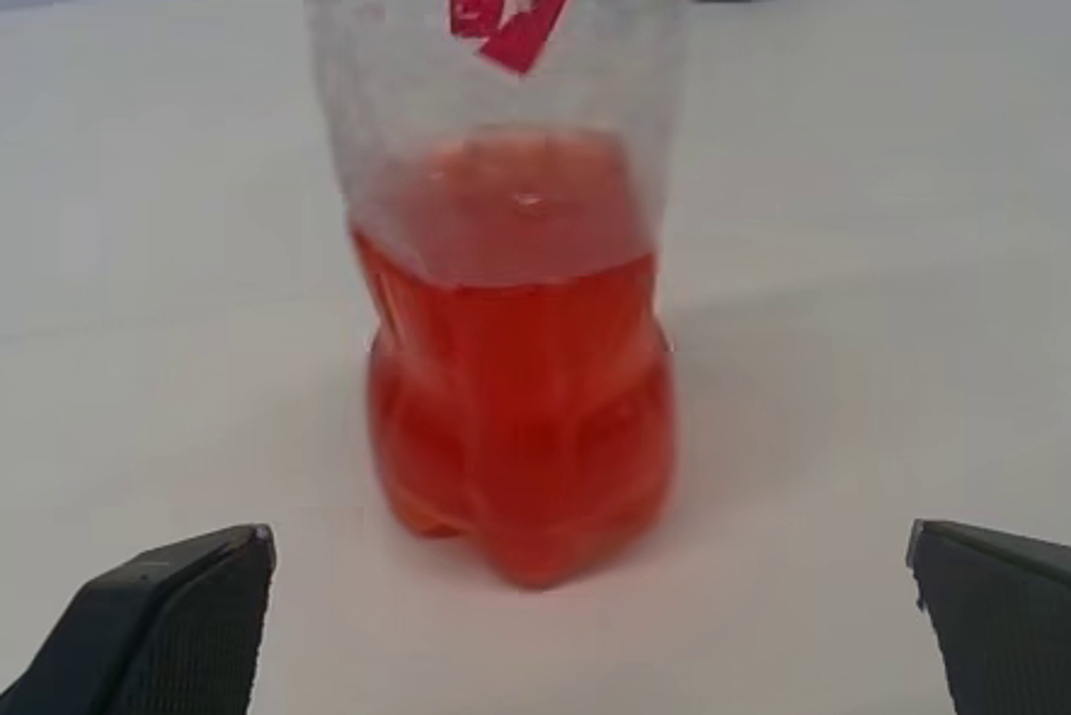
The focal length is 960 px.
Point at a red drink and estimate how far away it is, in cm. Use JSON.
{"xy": [522, 401], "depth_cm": 16.5}
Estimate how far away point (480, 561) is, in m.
0.200
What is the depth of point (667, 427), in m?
0.187
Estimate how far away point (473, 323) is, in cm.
15.7
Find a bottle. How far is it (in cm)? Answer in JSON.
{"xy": [495, 25], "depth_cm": 12.8}
